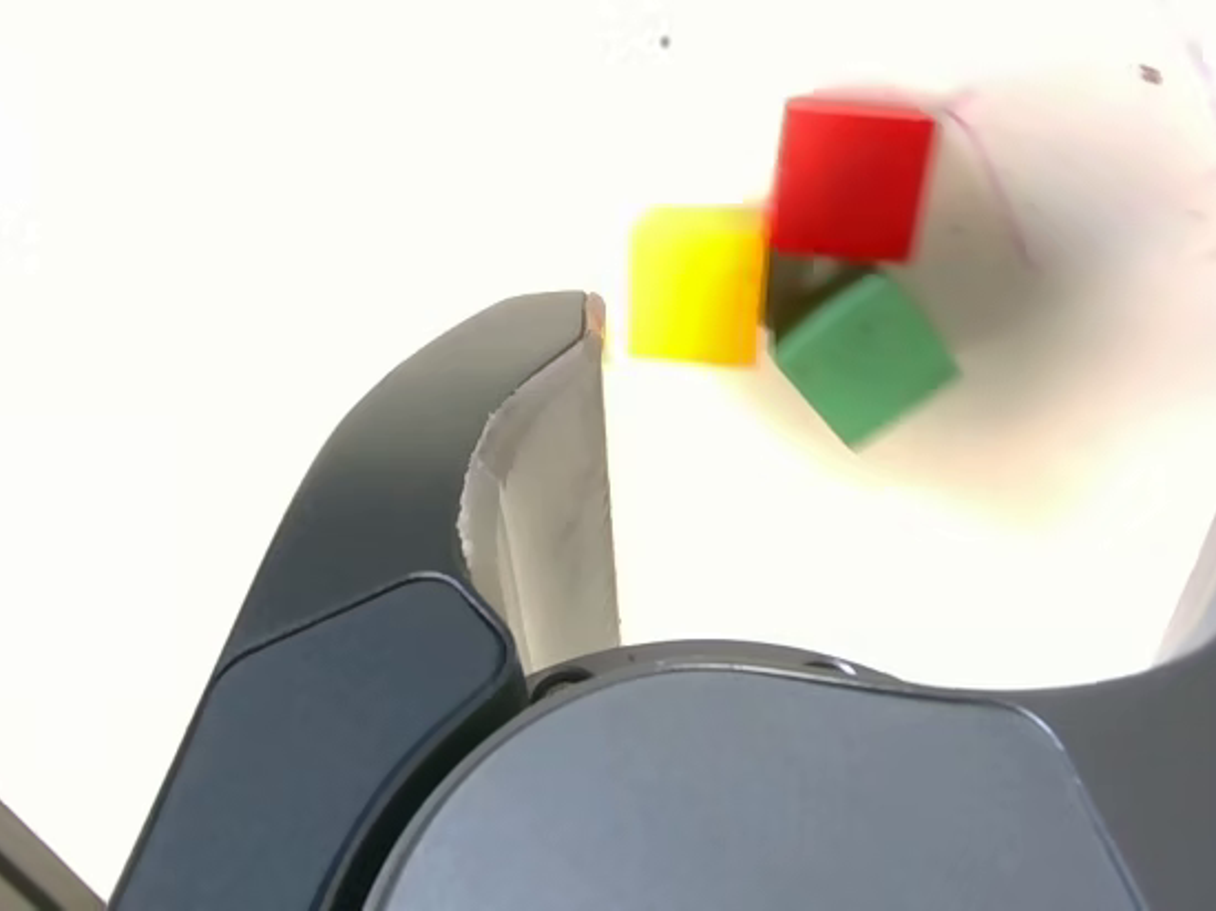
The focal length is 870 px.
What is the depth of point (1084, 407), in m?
0.286
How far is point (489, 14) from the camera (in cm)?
27.4
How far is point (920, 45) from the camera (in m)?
0.255
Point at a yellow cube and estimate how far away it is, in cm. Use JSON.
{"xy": [693, 286], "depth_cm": 25.5}
